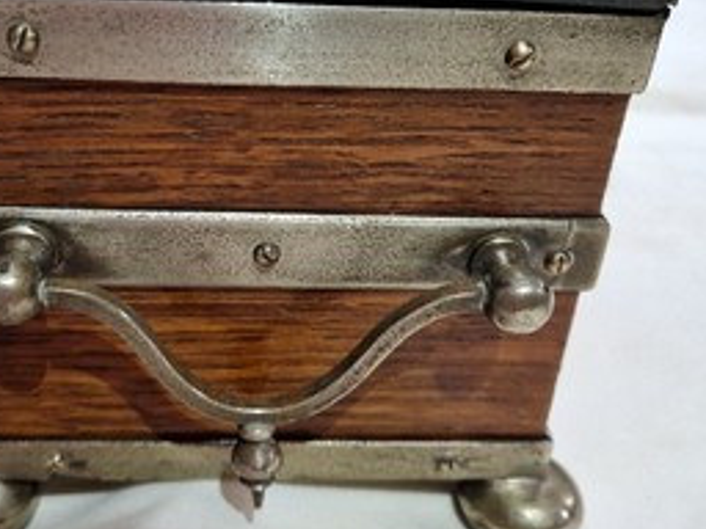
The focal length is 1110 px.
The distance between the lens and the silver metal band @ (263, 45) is 19.9 centimetres.
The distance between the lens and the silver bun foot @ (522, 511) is 25.7 centimetres.
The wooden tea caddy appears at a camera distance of 21.1 centimetres.
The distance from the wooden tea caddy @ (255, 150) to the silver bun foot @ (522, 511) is 11.2 centimetres.
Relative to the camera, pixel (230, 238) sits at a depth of 21.7 centimetres.
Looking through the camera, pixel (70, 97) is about 20.5 centimetres away.
